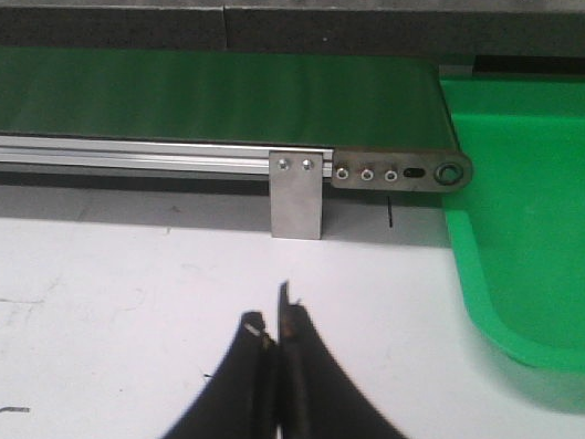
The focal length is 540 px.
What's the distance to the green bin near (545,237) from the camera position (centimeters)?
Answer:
roughly 37.4cm
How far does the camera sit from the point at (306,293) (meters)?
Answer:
roughly 0.331m
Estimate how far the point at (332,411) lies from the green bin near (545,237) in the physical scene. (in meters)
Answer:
roughly 0.339m
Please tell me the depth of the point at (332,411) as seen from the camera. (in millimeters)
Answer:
roughly 76mm
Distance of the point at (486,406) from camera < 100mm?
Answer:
no
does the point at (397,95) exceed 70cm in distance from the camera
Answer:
no
